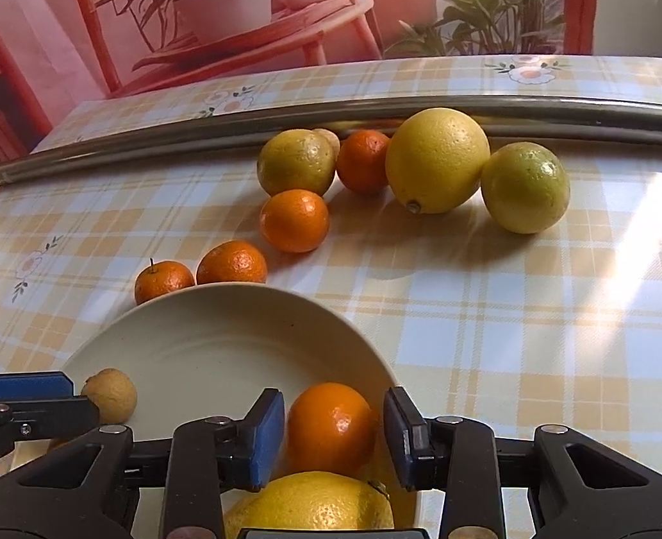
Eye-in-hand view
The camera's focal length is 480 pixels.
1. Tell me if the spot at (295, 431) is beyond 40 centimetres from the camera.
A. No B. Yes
A. No
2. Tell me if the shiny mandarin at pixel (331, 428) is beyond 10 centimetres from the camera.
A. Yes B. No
A. Yes
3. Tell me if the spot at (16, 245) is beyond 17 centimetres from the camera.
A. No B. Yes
B. Yes
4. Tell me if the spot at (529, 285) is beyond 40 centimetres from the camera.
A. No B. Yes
A. No
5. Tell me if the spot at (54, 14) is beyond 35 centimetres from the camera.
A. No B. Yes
B. Yes
